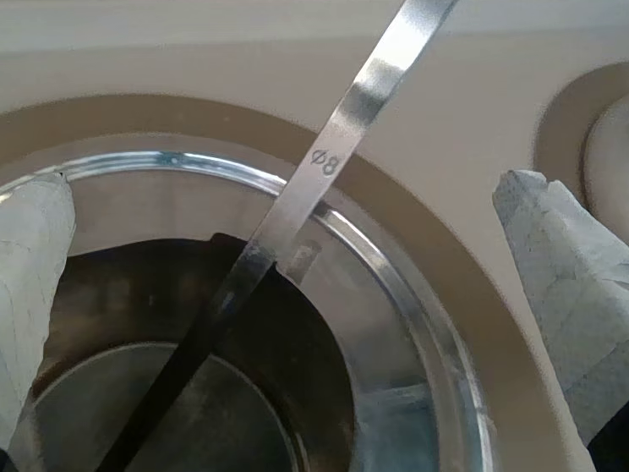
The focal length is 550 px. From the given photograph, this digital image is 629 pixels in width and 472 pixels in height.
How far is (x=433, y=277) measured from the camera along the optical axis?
265mm

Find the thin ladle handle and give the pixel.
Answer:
(363,93)

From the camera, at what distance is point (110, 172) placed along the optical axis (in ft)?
0.803

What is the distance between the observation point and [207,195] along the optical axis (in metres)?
0.255

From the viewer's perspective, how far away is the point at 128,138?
25.6cm

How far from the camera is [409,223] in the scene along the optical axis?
0.918 ft

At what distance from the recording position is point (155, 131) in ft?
0.870

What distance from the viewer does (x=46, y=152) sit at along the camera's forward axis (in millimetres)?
242

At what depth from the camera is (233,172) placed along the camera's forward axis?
26.1 centimetres
